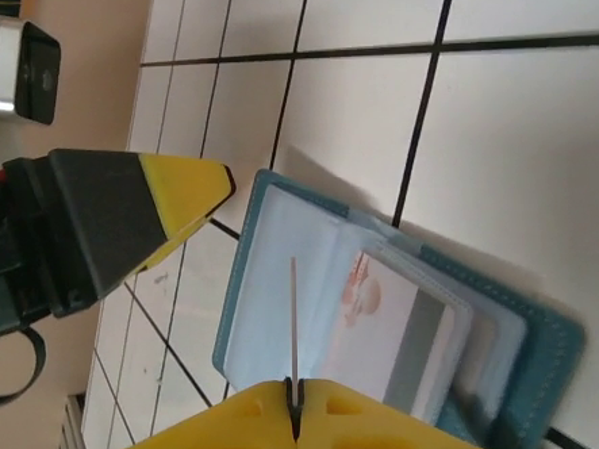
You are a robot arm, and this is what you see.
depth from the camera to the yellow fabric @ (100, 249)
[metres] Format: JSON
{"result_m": null}
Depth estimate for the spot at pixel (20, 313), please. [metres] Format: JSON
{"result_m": 0.200}
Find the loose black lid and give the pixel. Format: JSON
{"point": null}
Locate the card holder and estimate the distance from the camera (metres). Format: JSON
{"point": [275, 252], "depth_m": 0.243}
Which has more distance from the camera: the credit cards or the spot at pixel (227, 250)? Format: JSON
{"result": "spot at pixel (227, 250)"}
